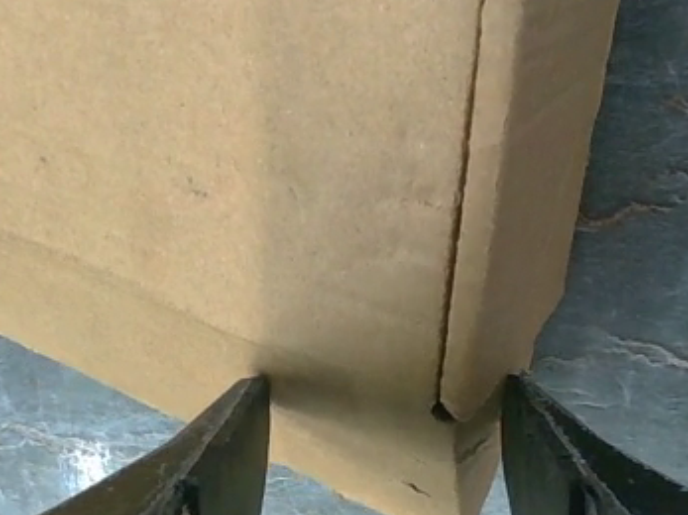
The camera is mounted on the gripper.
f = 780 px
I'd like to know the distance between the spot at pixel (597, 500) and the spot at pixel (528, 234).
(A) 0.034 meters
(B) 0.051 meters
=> (B)
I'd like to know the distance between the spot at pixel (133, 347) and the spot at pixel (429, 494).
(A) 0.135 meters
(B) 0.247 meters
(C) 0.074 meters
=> (C)
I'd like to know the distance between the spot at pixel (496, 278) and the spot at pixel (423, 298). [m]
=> 0.012 meters
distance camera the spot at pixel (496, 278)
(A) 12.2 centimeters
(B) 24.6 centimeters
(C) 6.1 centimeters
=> (A)
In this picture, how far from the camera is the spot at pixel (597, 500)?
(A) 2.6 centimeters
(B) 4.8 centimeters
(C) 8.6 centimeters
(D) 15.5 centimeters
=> (C)
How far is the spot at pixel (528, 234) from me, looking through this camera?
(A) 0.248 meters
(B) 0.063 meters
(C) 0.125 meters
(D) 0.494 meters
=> (C)
